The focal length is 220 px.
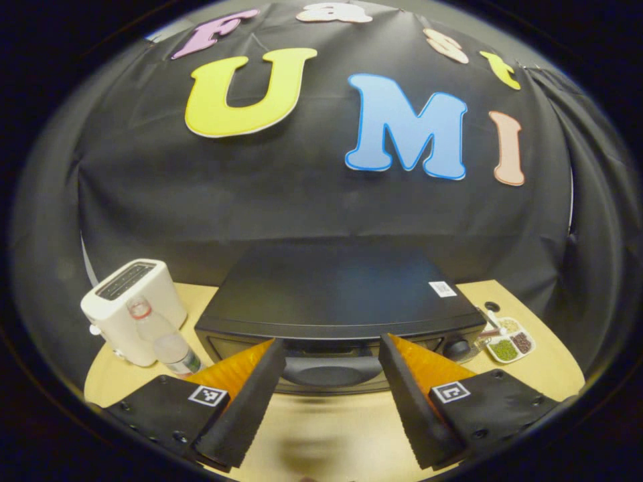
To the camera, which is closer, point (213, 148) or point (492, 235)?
point (213, 148)

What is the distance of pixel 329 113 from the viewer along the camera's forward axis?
417 mm

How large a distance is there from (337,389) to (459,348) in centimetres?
18.3

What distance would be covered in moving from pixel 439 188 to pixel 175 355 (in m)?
0.678

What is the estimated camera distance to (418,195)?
0.507 metres

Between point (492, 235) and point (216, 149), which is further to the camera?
point (492, 235)

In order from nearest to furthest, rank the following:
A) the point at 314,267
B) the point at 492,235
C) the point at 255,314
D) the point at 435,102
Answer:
1. the point at 255,314
2. the point at 314,267
3. the point at 435,102
4. the point at 492,235

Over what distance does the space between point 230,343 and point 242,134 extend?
47.1 cm

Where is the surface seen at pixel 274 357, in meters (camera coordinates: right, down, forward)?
(-0.031, 0.086, 0.118)

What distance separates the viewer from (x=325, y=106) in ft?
1.338

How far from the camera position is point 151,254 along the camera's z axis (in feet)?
1.696

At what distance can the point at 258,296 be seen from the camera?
0.245 m

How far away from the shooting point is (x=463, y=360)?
268 mm

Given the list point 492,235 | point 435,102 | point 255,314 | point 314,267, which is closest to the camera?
point 255,314

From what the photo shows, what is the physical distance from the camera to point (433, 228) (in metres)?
0.540

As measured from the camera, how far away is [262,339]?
18.0 cm

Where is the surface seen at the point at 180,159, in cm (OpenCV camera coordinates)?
(-35.6, -23.4, 41.8)

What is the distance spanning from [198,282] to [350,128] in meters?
0.649

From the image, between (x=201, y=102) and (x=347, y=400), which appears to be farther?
(x=201, y=102)

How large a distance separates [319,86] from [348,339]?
0.561 meters

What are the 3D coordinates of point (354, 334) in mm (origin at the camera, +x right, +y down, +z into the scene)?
(32, 102, 187)

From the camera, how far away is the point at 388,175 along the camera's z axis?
48.5cm

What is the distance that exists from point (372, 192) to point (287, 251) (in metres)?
0.269
